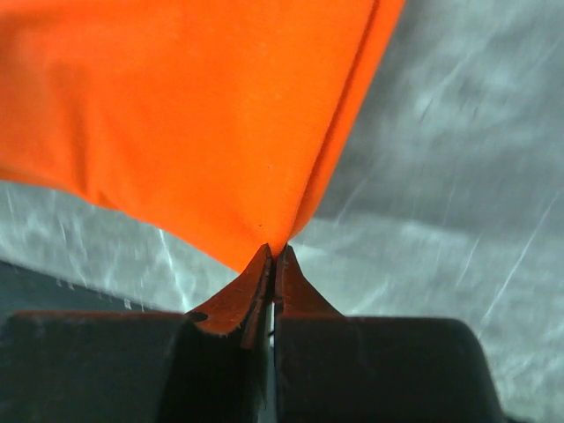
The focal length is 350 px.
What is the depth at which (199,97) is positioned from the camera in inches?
6.31

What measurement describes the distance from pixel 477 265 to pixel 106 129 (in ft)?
0.695

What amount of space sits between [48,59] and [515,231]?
0.247 meters

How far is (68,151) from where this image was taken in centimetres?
19.5

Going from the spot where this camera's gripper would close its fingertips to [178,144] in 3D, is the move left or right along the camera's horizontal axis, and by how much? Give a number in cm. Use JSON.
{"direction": "left", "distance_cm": 5.1}

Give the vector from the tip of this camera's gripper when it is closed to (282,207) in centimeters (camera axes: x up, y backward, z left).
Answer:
(1.9, -1.0, -0.2)

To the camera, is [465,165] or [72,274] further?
[72,274]

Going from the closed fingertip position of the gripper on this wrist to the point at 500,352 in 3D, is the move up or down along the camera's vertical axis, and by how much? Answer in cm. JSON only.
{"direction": "down", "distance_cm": 6.9}

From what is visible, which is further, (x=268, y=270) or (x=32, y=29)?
(x=32, y=29)

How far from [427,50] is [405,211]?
0.076m

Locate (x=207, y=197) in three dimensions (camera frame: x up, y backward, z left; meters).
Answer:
(0.006, -0.179, 0.042)

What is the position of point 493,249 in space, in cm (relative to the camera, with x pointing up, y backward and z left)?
(-2.1, -17.6, -10.4)

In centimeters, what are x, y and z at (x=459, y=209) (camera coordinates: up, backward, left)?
(0.0, -16.9, -8.4)

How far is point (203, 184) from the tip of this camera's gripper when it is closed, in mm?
57

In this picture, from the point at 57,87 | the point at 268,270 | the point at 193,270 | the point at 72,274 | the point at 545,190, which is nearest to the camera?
the point at 268,270

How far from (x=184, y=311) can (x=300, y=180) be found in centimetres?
16.4

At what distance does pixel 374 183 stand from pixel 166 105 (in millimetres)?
109

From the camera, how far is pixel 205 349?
4.2 cm

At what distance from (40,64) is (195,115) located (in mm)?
88

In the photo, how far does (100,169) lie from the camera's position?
0.641ft

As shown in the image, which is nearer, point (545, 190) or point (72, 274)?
point (545, 190)

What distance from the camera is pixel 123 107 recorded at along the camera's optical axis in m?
0.176

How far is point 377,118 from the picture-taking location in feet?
0.511

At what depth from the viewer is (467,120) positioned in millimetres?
147

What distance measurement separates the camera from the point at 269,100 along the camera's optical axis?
0.499ft

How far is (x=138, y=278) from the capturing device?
258mm

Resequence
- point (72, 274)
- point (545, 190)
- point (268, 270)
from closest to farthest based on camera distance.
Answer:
point (268, 270), point (545, 190), point (72, 274)
